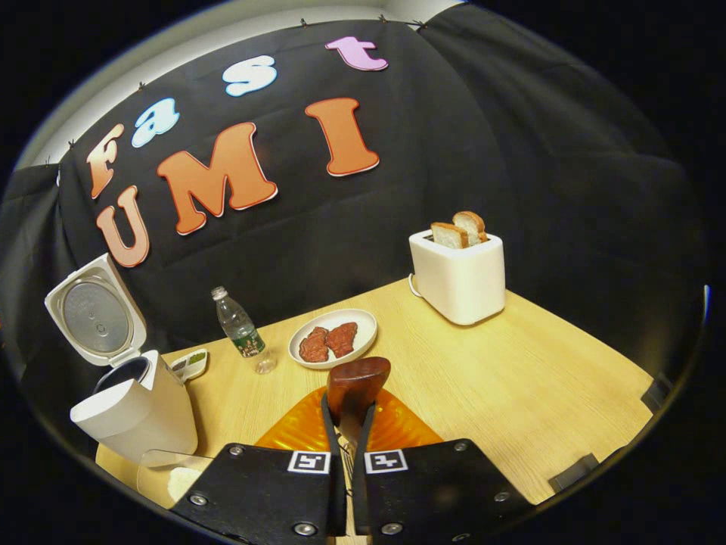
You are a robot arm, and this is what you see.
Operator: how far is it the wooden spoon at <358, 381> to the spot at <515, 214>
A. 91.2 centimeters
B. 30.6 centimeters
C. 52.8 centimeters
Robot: A
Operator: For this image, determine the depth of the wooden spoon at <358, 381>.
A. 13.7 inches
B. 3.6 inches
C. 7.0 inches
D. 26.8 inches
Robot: B
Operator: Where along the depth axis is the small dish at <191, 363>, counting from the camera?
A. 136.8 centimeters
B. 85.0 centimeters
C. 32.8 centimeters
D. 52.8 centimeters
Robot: D
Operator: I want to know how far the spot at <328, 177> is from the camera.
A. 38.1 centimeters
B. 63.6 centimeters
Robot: B
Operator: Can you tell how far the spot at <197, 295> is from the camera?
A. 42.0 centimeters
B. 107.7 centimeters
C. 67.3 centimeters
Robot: C
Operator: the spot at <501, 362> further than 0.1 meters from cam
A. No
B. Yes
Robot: B
